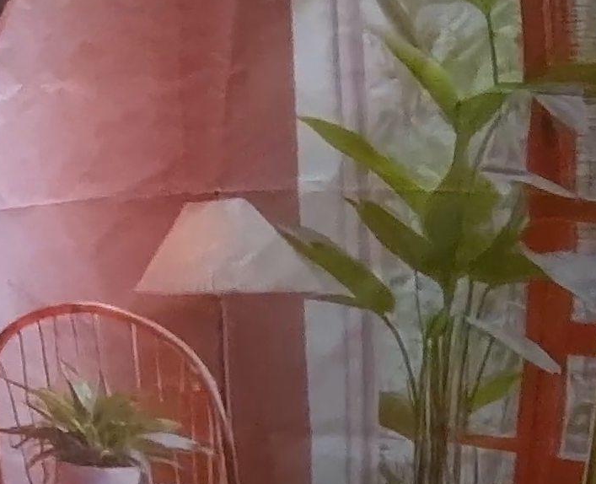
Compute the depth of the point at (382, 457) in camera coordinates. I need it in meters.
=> About 0.829 meters.
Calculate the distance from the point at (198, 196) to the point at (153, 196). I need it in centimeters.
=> ~6.3 centimeters
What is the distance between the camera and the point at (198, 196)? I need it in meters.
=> The depth is 0.814 meters.
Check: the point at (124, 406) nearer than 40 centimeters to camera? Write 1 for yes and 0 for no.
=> 0
